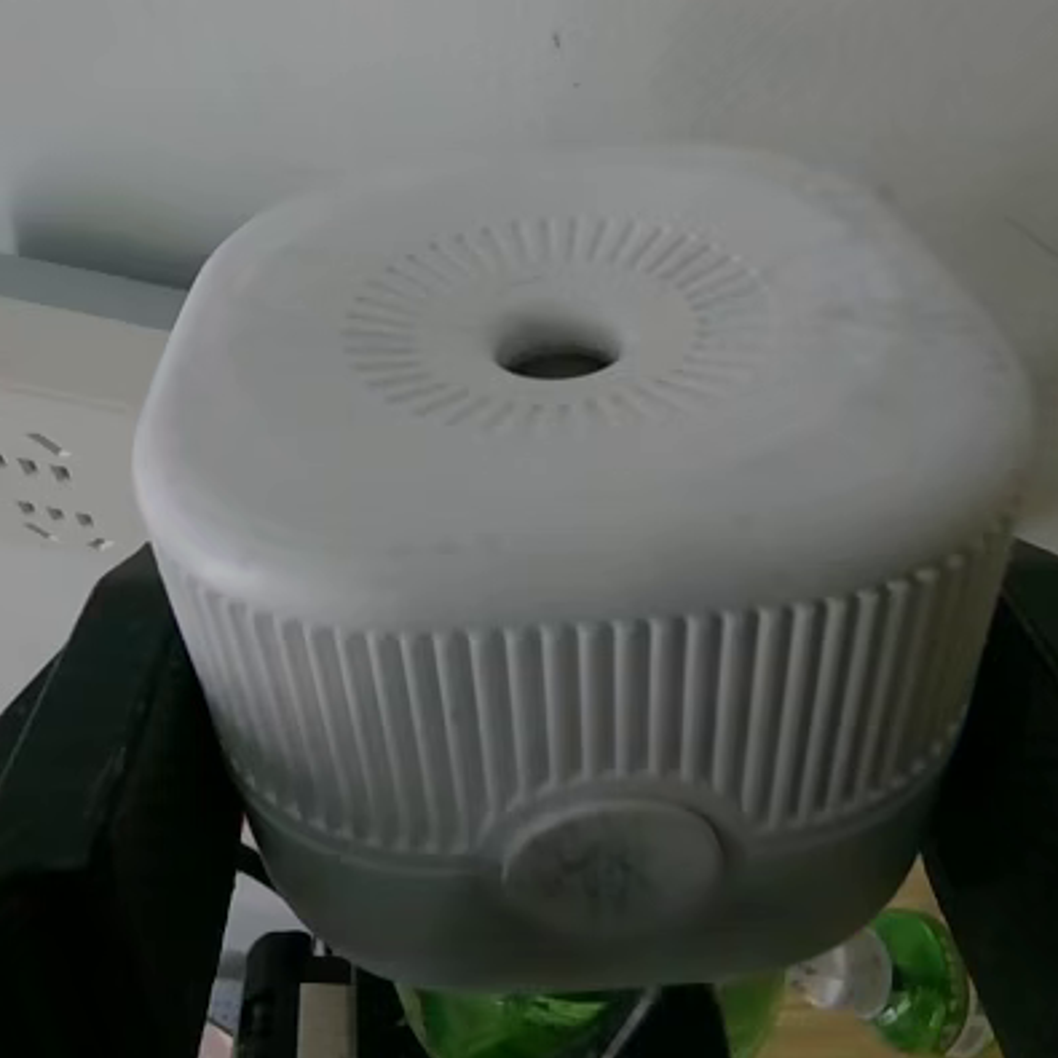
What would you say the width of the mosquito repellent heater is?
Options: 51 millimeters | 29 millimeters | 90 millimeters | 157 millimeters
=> 51 millimeters
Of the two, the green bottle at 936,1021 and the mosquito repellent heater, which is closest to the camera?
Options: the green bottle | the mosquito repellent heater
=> the mosquito repellent heater
